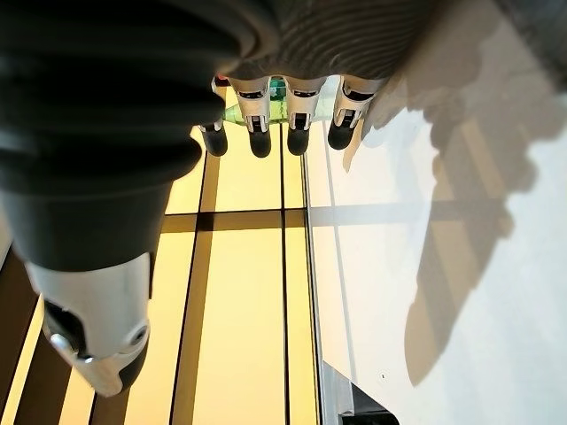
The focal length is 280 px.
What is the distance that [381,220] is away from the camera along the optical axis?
14.3 cm

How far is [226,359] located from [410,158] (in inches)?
27.94

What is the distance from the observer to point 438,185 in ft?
0.295

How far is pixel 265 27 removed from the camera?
6.3cm

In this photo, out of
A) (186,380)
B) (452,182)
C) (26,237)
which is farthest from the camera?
(186,380)

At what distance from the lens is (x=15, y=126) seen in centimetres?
5.0

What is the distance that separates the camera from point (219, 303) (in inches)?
29.65

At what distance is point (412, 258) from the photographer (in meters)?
0.112

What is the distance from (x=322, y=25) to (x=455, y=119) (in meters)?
0.044

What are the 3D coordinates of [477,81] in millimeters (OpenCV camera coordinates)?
(51, -36, 69)

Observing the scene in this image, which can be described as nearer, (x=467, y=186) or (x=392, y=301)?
(x=467, y=186)

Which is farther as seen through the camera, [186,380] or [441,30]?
[186,380]

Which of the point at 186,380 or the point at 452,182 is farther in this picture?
the point at 186,380

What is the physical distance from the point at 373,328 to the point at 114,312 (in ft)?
0.479

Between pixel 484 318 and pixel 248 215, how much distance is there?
2.601ft

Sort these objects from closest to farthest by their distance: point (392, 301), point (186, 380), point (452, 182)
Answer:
point (452, 182)
point (392, 301)
point (186, 380)

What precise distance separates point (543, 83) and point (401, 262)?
0.081m

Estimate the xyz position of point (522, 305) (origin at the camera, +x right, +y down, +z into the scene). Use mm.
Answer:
(55, 17, 61)

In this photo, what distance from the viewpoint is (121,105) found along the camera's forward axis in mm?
53

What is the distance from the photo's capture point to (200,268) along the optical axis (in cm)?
79.3

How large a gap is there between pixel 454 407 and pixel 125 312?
0.347 feet

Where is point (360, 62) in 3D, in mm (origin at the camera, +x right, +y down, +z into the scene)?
(28, -51, 87)

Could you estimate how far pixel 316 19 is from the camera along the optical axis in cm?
7.0
